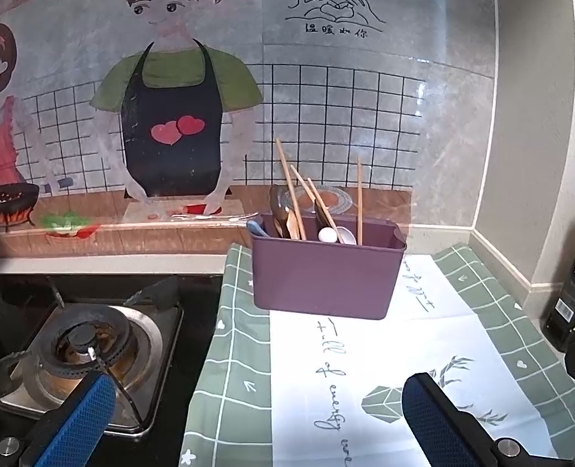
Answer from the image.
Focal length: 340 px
Could you check if the spot at pixel column 56, row 349 is closer to the camera than 0.6 m? Write 1 for yes and 0 for no.
1

Has the spot at pixel column 348, row 388 got more than 0.14 m of space between it and the camera? Write 1 for yes and 0 for no.
1

Could you estimate how far the spot at pixel column 434, row 149 is from the camera, in meters?
0.530 m

In terms of distance to the camera, which is greater: the spot at pixel column 445, row 227 or the spot at pixel column 13, row 326?
the spot at pixel column 445, row 227

Based on this photo, what's the distance between the spot at pixel column 13, row 326 and the spot at pixel column 348, row 388, in meters?
0.458 m

